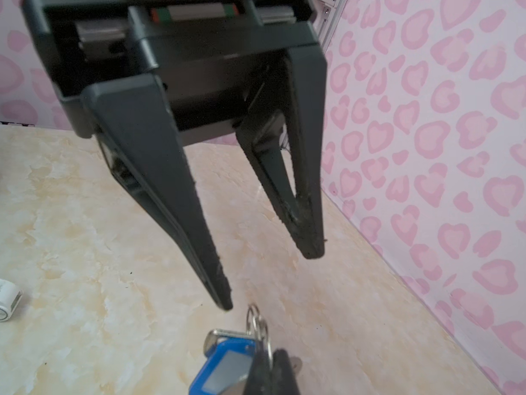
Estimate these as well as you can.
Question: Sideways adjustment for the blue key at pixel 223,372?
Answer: 17 millimetres to the left

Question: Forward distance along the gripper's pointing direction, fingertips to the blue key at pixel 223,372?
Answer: 14 millimetres

